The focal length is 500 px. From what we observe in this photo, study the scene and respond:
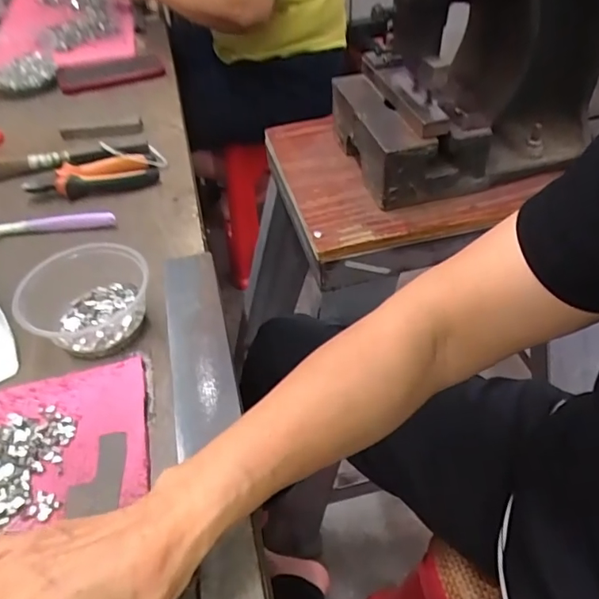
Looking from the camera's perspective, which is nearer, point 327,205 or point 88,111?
point 327,205

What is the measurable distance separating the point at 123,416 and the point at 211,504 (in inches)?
5.47

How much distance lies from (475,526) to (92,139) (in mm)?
680

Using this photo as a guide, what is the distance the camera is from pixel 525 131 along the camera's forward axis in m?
0.619

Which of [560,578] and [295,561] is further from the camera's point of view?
[295,561]

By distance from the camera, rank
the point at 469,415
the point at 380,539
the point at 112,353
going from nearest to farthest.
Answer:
the point at 112,353 → the point at 469,415 → the point at 380,539

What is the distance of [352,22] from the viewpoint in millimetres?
1662

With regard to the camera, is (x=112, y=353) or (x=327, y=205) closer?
(x=112, y=353)

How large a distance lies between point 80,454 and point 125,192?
33.9cm

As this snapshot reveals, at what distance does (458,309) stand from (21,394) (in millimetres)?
332

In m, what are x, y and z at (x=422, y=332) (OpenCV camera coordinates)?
(0.081, 0.022, 0.332)

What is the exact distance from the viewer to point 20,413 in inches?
14.78

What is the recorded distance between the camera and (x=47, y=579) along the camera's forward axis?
0.234m

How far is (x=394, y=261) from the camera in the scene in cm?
60.0

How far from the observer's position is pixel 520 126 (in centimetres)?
61.5

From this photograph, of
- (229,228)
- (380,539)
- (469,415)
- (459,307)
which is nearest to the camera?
(459,307)

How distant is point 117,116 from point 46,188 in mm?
258

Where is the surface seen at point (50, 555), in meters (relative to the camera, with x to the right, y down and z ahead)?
(-0.121, 0.124, 0.244)

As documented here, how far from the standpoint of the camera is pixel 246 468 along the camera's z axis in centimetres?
27.9

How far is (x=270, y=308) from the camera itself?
3.346 ft

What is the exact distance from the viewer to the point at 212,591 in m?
0.304

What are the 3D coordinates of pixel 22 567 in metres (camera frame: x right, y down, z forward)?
(-0.132, 0.128, 0.240)

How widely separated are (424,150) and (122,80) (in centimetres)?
52.4
